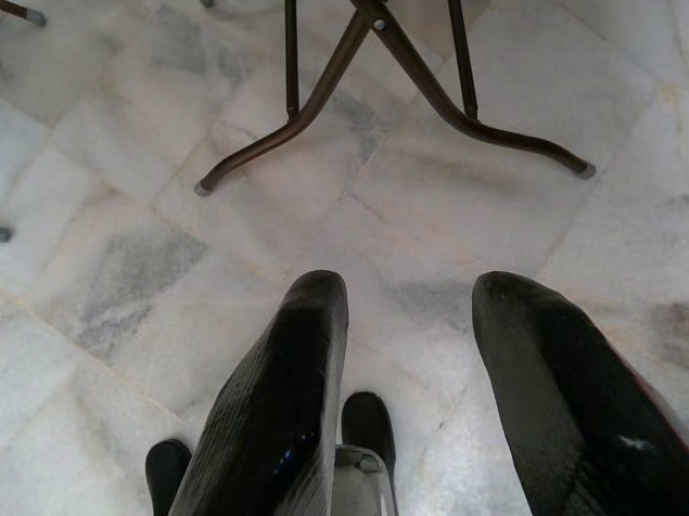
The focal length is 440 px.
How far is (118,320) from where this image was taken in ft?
2.386

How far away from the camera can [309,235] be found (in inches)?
28.78

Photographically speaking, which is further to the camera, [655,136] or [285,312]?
[655,136]

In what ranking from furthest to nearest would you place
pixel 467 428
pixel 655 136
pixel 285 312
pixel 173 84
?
pixel 173 84, pixel 655 136, pixel 467 428, pixel 285 312

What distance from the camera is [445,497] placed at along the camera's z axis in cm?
60.9

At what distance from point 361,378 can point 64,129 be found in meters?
0.755

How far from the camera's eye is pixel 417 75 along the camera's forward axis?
490mm

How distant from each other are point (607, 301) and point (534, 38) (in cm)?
49.7

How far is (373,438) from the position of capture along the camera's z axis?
60.7 cm

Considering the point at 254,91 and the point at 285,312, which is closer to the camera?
the point at 285,312

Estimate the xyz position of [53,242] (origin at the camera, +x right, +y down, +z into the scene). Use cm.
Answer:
(-52.5, -2.8, 78.3)

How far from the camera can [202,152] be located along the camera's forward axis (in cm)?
79.8

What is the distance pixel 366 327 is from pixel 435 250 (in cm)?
16.6

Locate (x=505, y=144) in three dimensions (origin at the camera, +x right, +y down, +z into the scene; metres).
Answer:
(0.226, -0.160, 0.610)

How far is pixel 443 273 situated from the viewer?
69.0cm

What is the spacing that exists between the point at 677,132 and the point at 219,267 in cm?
79.4

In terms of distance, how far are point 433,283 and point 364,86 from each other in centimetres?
38.4

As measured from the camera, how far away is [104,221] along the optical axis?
783mm

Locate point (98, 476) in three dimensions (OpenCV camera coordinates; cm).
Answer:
(-37.6, 33.4, 66.6)

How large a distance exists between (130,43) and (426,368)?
864 mm

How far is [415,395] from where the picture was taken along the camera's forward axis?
0.646 meters

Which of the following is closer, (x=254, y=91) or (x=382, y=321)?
(x=382, y=321)

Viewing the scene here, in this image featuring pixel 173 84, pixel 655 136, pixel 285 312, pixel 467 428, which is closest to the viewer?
pixel 285 312
